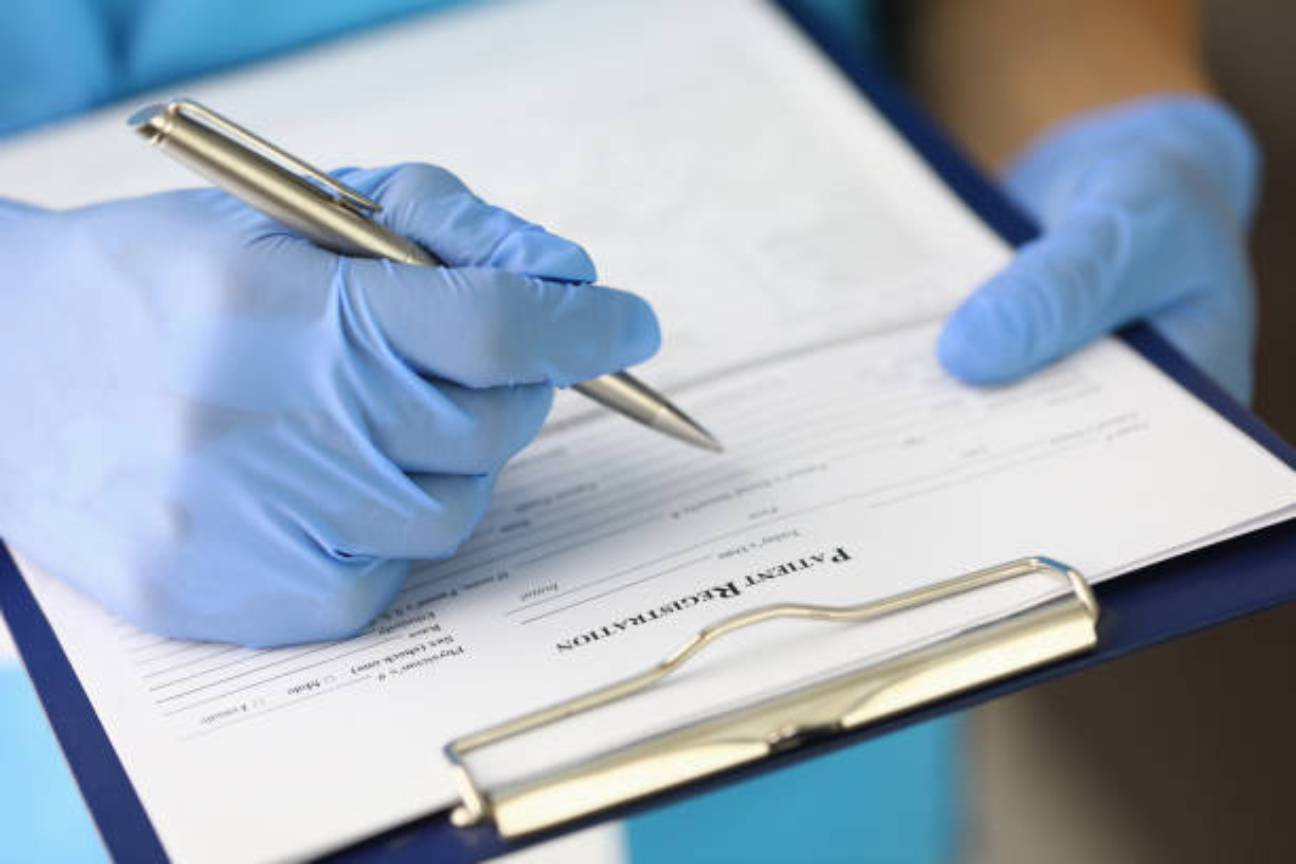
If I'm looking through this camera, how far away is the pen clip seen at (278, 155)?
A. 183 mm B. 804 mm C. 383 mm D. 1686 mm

C.

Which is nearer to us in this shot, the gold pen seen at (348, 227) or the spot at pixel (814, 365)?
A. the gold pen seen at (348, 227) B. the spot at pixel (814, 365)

A.

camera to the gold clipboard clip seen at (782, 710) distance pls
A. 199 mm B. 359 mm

B.

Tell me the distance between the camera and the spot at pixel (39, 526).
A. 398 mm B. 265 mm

A.

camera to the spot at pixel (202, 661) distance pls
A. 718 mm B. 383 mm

B.

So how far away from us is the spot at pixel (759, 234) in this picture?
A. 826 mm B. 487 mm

B.

